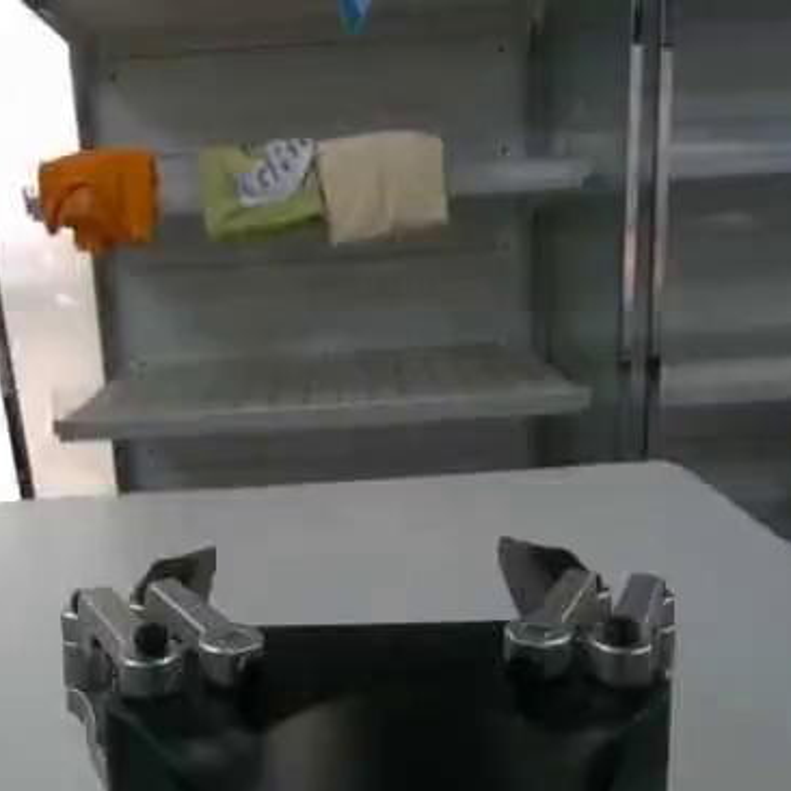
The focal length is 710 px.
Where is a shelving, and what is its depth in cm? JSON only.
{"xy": [377, 387], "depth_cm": 124.6}
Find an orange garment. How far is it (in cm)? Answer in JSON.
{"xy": [100, 186], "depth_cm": 107.5}
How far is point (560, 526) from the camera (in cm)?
52.8
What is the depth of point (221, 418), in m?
1.159
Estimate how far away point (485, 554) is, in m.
0.495
